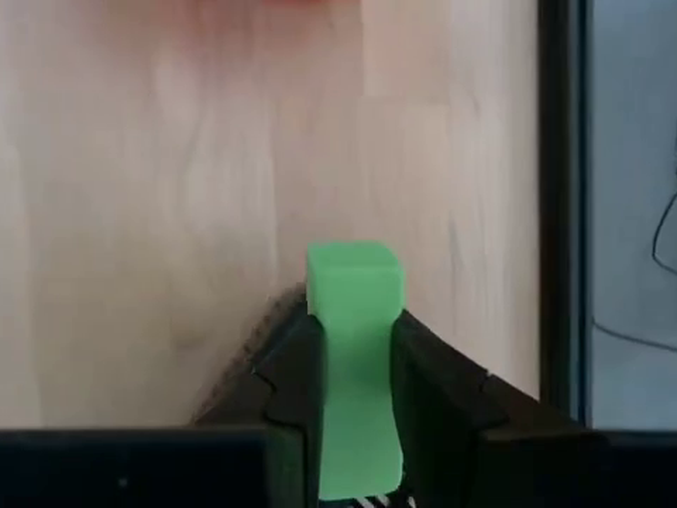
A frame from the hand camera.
Prompt: Are the camera and the spot at <350, 216> separated by more than 42 centimetres? Yes or no?
Response: no

Prompt: From where the camera stands, is the spot at <508, 408> or the spot at <260, 131> closer?
Response: the spot at <508, 408>

Prompt: Need depth of the spot at <160, 122> from the camera. [centimetres] Spell it out.
Response: seventeen centimetres

Prompt: By what amount is the spot at <543, 115> deeper than the spot at <89, 299>, in centimetres? Spell it out.
Response: ten centimetres

Prompt: please estimate depth for the spot at <168, 71>
[centimetres] Spell it out.
Response: seventeen centimetres

Prompt: Checking: how far is the spot at <350, 216> from the spot at <543, 115>, in centimetres? Spell it out.
Response: fourteen centimetres

